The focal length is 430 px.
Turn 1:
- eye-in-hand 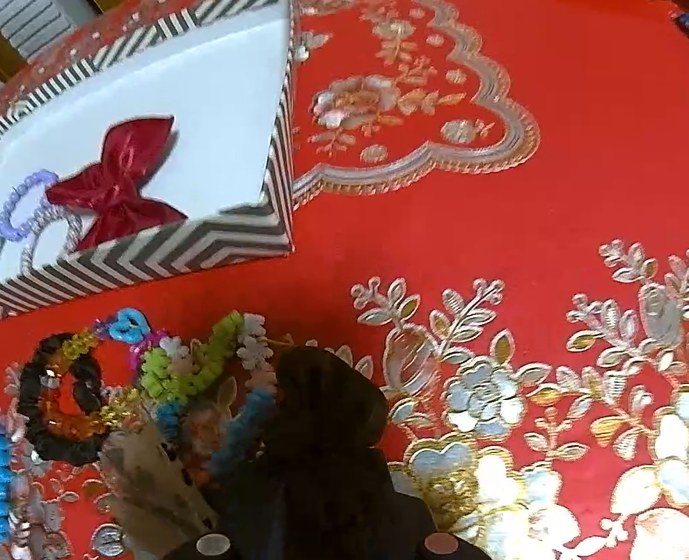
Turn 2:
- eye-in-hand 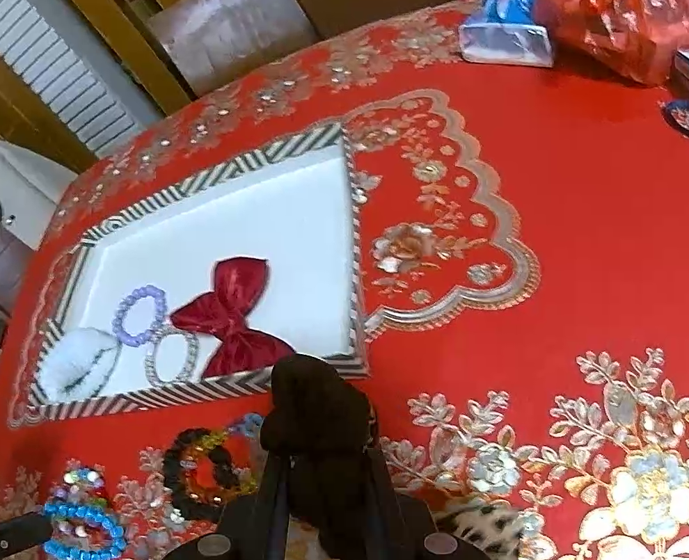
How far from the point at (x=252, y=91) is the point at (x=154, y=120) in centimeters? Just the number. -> 77.9
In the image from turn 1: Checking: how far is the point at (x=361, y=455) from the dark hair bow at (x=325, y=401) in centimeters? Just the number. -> 2.0
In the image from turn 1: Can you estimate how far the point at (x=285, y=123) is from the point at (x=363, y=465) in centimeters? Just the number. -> 14.2
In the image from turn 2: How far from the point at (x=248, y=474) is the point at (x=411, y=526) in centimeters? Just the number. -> 19.7
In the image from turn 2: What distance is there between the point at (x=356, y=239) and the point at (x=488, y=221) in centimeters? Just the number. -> 9.8
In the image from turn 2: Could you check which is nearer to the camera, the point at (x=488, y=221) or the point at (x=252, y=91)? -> point at (x=488, y=221)
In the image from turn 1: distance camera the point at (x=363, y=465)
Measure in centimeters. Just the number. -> 11.3
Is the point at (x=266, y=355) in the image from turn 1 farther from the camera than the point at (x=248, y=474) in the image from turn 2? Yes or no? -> no
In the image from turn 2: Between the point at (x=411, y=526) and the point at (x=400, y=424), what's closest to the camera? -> point at (x=411, y=526)
